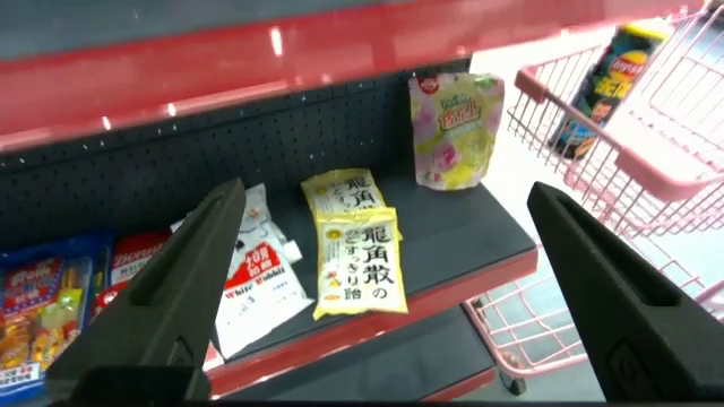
Of pixel (x=182, y=88) and pixel (x=82, y=195), the more distant from the viewpoint is pixel (x=82, y=195).
Measured in 3D, the distance from pixel (x=82, y=195) to pixel (x=189, y=84) is 47 cm.
The camera is separated from pixel (x=406, y=293) by 55 cm.
Of the two, pixel (x=189, y=84) and pixel (x=688, y=252), the one nearest the camera is pixel (x=189, y=84).
Along the camera's viewing axis, pixel (x=33, y=206) is 54 cm out.
